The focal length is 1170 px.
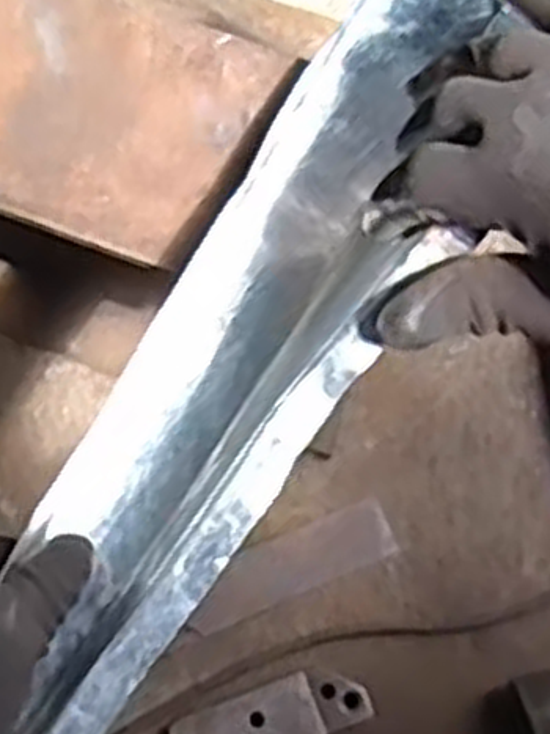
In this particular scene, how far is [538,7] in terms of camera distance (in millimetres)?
408

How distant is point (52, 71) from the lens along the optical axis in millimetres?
549

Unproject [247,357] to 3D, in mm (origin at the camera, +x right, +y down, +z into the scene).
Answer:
(-12, -4, 510)

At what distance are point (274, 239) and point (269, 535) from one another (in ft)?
0.92

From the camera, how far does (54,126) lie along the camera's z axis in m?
0.54

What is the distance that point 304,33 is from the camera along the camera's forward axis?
0.80m

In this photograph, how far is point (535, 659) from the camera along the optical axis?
0.73 meters

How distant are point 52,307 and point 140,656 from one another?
1.253 ft

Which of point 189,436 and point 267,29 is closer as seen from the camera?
point 189,436

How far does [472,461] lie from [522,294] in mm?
385

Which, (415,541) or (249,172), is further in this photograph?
(415,541)

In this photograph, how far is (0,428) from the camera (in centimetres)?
75.8

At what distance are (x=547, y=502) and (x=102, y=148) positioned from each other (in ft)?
1.26

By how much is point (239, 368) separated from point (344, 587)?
26.9 cm

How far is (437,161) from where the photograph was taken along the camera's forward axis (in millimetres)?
387

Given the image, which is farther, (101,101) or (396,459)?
(396,459)

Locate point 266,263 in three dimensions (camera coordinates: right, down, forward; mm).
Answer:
(-4, -47, 521)

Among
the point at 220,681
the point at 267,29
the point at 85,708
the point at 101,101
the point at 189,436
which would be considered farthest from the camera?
the point at 267,29

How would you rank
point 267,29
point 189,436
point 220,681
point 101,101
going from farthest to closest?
point 267,29, point 220,681, point 101,101, point 189,436

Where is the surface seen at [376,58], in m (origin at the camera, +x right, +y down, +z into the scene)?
(0.049, -0.148, 0.553)

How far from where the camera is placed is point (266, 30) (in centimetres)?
80.0

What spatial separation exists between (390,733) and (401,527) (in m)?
0.12

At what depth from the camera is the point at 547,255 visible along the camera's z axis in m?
0.37
